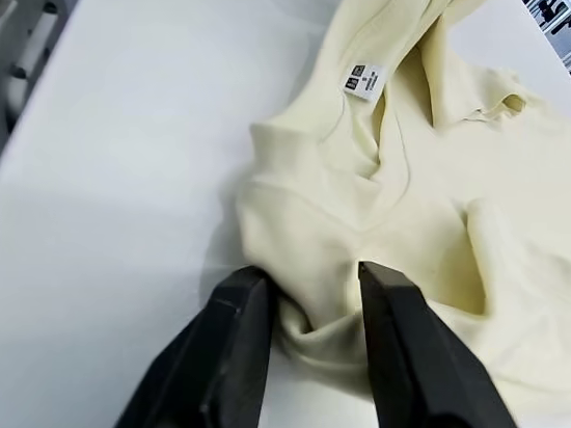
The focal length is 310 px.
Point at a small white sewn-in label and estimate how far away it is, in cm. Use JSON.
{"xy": [362, 81], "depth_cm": 15.4}
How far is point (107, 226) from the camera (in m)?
0.087
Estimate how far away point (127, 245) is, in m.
0.087
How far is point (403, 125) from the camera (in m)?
0.171
